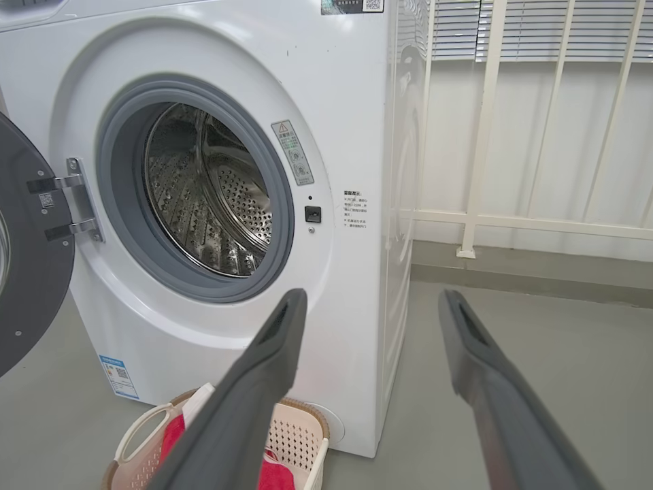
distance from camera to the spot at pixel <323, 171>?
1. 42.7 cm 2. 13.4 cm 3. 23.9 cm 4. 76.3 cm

1. 42.7 cm

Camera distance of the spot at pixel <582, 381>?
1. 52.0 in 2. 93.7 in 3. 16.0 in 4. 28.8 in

4. 28.8 in

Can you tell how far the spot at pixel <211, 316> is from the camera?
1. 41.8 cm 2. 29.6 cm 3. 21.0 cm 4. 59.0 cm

4. 59.0 cm

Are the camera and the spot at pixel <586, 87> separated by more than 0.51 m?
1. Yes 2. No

1. Yes

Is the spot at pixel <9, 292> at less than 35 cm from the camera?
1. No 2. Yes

1. No

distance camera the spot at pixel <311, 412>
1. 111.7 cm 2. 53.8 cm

2. 53.8 cm

